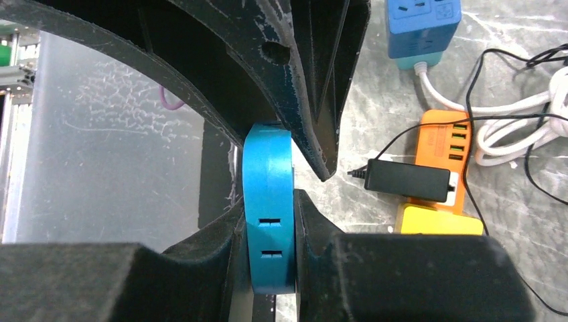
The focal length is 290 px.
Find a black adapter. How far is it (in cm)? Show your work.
Location: (405, 179)
Edge pixels: (406, 195), (411, 164)
Apparent span = √((411 - 406)² + (195 - 164)²) = 31 px
Physical span ≈ 2.9 cm
Distance from the camera = focal length · physical span / apparent span = 290 · 2.9 / 31 = 27.1 cm
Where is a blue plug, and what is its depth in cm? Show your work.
Location: (422, 20)
Edge pixels: (388, 34), (453, 34)
Apparent span = 453 - 388 = 65 px
Physical span ≈ 6.0 cm
Distance from the camera = focal length · physical span / apparent span = 290 · 6.0 / 65 = 26.8 cm
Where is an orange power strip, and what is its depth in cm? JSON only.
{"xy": [443, 147], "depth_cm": 29.3}
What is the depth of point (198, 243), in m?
0.079
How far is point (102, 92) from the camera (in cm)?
48.7
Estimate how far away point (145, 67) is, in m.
0.100
